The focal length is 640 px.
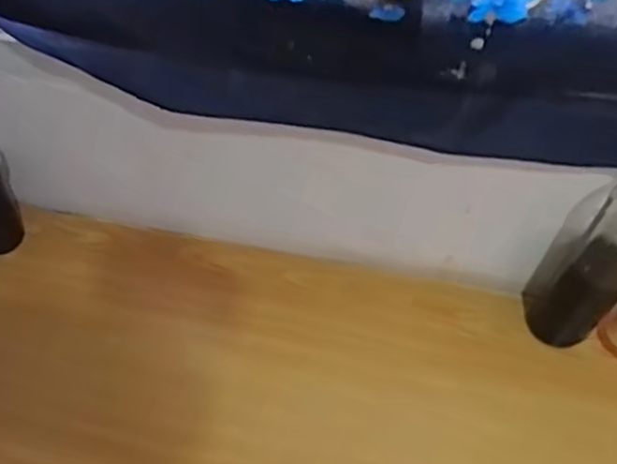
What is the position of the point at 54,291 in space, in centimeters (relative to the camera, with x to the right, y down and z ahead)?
(-27.4, 6.6, 66.5)

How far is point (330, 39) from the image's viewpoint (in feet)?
1.68

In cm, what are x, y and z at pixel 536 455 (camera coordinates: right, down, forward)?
(21.0, 21.2, 60.0)

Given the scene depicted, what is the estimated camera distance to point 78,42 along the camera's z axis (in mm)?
511

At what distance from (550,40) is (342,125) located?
159mm

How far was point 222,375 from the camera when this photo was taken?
627 millimetres

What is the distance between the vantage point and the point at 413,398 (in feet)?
2.08

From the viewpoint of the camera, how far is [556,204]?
670 mm

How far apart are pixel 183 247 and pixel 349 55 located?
281 millimetres

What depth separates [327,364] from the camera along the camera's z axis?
642 mm

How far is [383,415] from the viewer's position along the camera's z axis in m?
0.62

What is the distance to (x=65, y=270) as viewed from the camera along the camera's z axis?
681 mm

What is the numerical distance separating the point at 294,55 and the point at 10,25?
0.698 ft

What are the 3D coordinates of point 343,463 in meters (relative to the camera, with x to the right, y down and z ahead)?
(0.031, 0.223, 0.594)

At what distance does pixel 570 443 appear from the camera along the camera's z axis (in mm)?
604

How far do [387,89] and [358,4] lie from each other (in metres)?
0.07

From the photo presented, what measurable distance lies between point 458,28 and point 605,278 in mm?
256
